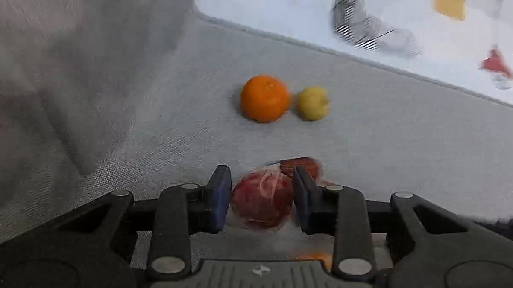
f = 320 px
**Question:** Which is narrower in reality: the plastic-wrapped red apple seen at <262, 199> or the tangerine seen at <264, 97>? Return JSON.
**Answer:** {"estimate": "plastic-wrapped red apple"}

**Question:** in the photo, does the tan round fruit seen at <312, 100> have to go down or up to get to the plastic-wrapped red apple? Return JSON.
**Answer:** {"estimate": "down"}

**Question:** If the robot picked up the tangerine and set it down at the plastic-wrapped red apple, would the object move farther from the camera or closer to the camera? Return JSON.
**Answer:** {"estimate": "closer"}

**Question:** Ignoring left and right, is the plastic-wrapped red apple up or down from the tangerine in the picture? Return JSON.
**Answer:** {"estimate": "down"}

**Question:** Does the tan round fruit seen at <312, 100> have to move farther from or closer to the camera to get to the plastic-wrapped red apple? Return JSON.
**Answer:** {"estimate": "closer"}

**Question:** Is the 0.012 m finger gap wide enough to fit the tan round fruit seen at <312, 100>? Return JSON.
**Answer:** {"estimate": false}

